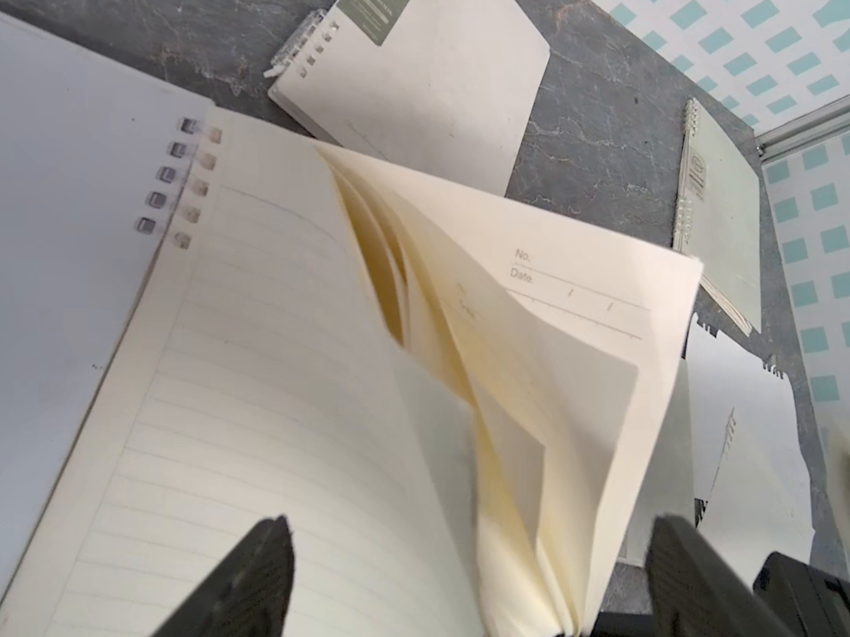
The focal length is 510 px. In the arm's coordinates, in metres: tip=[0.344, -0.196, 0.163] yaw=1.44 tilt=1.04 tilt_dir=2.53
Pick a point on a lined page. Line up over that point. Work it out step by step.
Lined page: at (248, 419)
Spot straight below the gripper: (229, 524)
Offset right in the picture ≈ 0.001 m
Offset up in the picture ≈ 0.037 m
Picture right, in the arm's axes = (cos(yaw), sin(yaw)) = (cos(1.44), sin(1.44)) = (0.130, 0.991)
Picture up, in the arm's axes = (-sin(yaw), cos(yaw)) = (-0.991, 0.130)
Move = offset right × picture right + offset up × picture up = 0.001 × (0.130, 0.991) + 0.037 × (-0.991, 0.130) = (-0.037, 0.006) m
Goal = tip + move = (0.344, -0.196) + (-0.037, 0.006) = (0.307, -0.190) m
Distance to move = √((-0.037)² + 0.006²) = 0.037 m
Lined up before moving (within 0.02 m)? 0.037 ≥ 0.02, so no
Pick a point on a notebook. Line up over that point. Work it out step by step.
Notebook: at (405, 75)
Spot straight below the gripper: (229, 524)
Offset right in the picture ≈ 0.061 m
Offset up in the picture ≈ 0.234 m
Picture right, in the arm's axes = (cos(yaw), sin(yaw)) = (cos(1.44), sin(1.44)) = (0.130, 0.991)
Picture up, in the arm's axes = (-sin(yaw), cos(yaw)) = (-0.991, 0.130)
Move = offset right × picture right + offset up × picture up = 0.061 × (0.130, 0.991) + 0.234 × (-0.991, 0.130) = (-0.224, 0.091) m
Goal = tip + move = (0.344, -0.196) + (-0.224, 0.091) = (0.120, -0.105) m
Distance to move = √((-0.224)² + 0.091²) = 0.242 m
Lined up before moving (within 0.02 m)? 0.242 ≥ 0.02, so no
